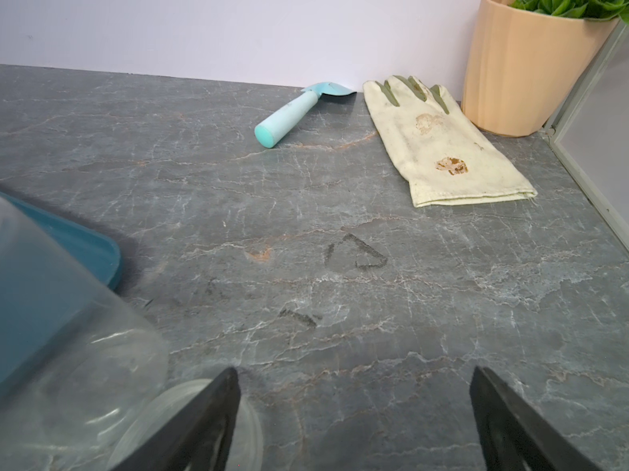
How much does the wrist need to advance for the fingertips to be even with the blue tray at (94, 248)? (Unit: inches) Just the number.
4

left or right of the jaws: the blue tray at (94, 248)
left

